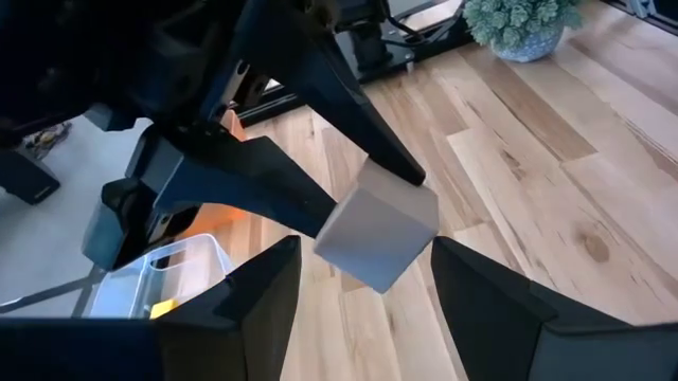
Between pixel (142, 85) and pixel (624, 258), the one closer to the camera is pixel (142, 85).
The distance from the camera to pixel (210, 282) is 42.1 centimeters.
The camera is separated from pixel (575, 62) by 46.3 centimeters.
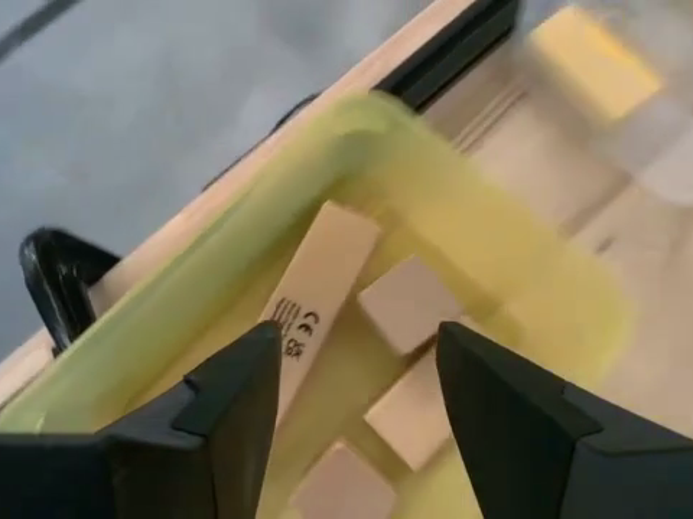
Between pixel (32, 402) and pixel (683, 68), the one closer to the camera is pixel (32, 402).
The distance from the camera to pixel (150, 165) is 121.8 centimeters.
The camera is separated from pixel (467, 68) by 24.3 centimeters.
